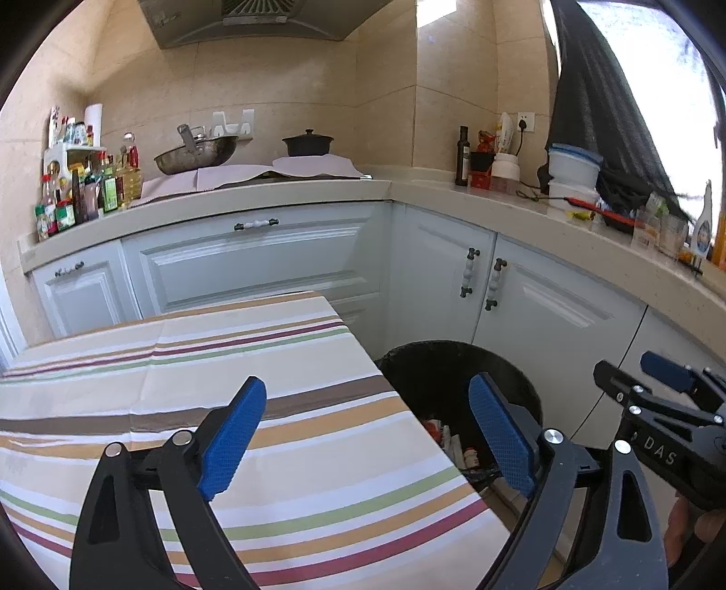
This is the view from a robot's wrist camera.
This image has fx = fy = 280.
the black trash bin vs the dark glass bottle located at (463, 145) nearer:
black trash bin
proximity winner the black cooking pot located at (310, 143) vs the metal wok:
metal wok
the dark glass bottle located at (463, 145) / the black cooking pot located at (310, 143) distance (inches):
21.7
